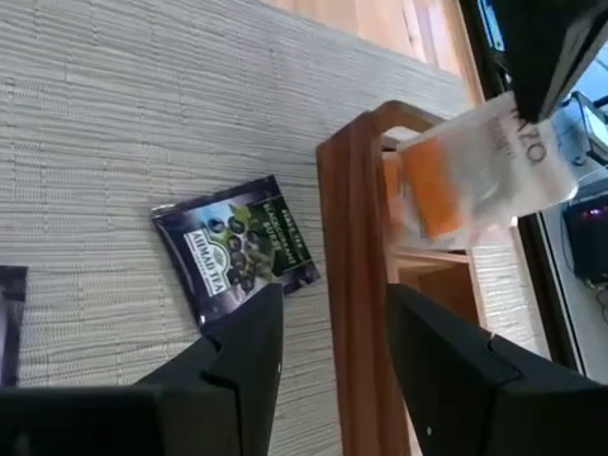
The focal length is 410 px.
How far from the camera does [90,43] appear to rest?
20.2cm

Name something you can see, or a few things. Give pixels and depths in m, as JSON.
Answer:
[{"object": "black sachet", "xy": [238, 247], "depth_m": 0.216}, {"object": "white-and-orange tea sachet", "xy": [466, 171], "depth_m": 0.229}]

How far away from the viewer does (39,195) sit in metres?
0.169

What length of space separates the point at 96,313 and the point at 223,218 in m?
0.076

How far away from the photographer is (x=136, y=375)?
0.170 meters

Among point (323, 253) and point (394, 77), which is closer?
point (323, 253)

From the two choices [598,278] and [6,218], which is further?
[598,278]

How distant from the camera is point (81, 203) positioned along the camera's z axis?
17.8 centimetres

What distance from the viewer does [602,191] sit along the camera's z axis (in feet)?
8.242

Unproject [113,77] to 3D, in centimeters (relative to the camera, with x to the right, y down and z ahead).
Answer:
(-9.5, -7.5, 20.5)

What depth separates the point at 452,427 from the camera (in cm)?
7.0

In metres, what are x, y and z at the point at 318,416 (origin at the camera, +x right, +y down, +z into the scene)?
(0.008, 0.099, 0.214)

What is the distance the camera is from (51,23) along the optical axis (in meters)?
0.194

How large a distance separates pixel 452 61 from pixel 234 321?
1.434ft

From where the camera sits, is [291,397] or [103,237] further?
[291,397]

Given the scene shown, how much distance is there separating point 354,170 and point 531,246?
0.247 meters

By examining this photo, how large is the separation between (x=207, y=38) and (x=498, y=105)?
17.1cm

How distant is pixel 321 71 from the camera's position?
30.0cm
